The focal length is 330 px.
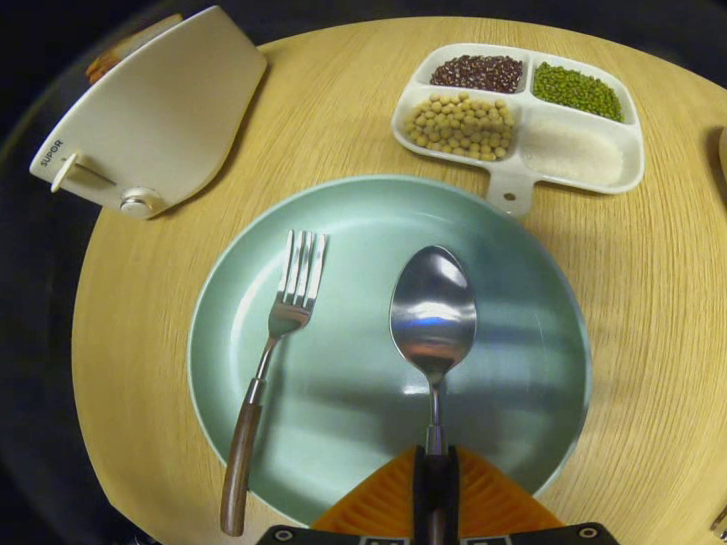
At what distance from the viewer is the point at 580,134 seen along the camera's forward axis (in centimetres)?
16.0

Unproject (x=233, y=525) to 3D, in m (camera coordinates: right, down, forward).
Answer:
(-0.084, 0.147, 0.115)

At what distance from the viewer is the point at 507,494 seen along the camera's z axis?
7.6cm

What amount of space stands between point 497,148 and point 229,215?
0.630 ft

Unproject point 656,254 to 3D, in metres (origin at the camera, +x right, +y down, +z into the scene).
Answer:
(0.170, -0.021, 0.138)

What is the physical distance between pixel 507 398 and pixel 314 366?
0.106 m

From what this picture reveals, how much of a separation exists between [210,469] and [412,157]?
0.299 m

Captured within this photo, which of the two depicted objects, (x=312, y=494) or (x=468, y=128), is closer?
(x=312, y=494)

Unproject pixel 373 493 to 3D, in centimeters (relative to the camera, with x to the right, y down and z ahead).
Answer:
(-0.1, 8.4, 8.7)

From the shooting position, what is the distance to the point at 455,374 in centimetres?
15.1

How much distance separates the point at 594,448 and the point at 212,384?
228 millimetres

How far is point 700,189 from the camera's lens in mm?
135

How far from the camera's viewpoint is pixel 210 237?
0.235 metres

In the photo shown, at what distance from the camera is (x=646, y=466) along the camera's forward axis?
0.103m

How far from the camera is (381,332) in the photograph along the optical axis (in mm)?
169

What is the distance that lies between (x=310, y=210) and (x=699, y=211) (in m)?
0.257

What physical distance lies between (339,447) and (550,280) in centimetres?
15.1

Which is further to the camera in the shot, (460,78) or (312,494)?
(460,78)

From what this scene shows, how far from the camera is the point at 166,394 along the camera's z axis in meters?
0.216

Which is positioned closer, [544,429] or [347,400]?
[544,429]

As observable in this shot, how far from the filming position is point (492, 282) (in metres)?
0.151
